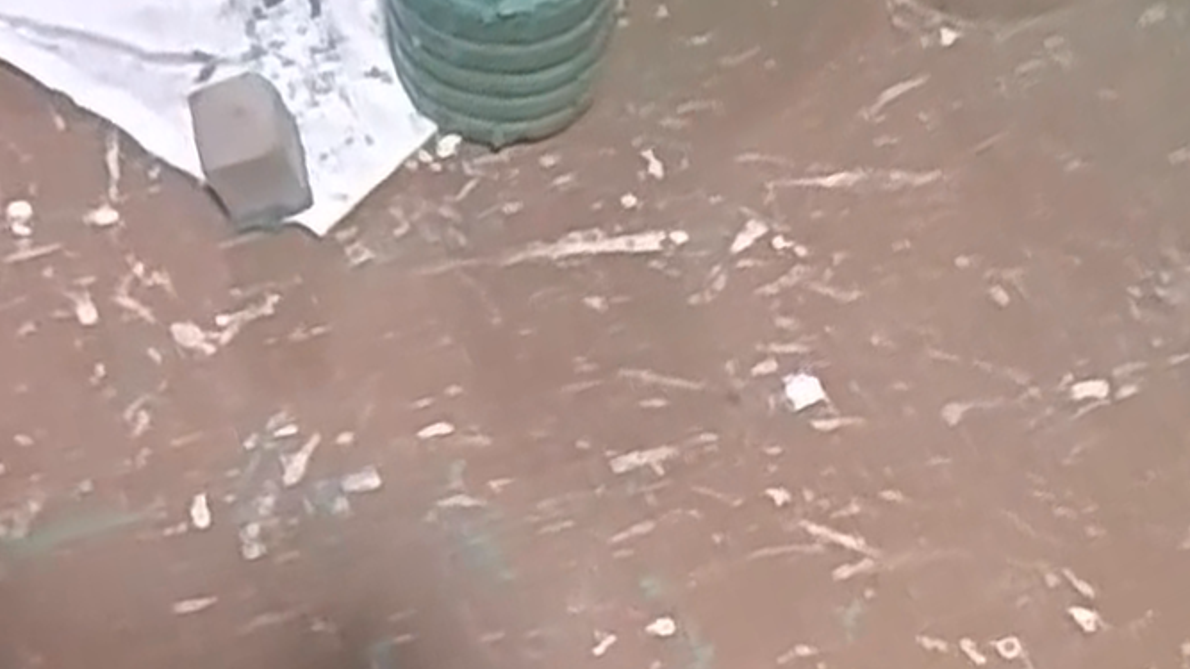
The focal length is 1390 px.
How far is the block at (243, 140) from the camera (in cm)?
40.7
